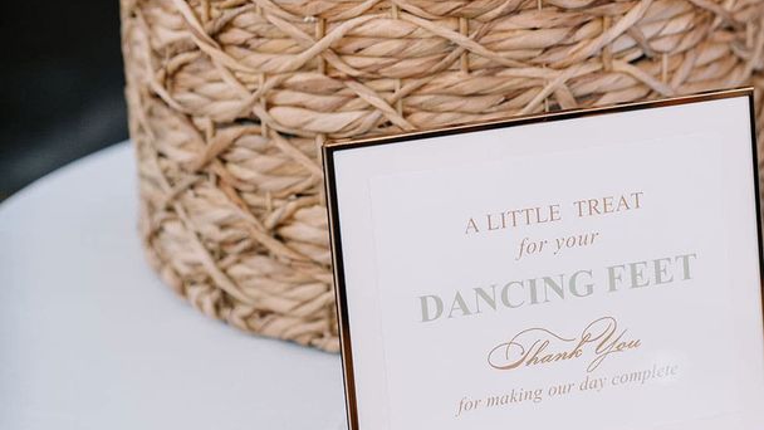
the spot at <465, 370> camera distance: 116.4 cm
the gold picture frame at <346, 313> distance from the woven seagrass basket at <411, 37>: 18.6 cm
the framed sign at <551, 297> depth (from camera): 117.5 cm
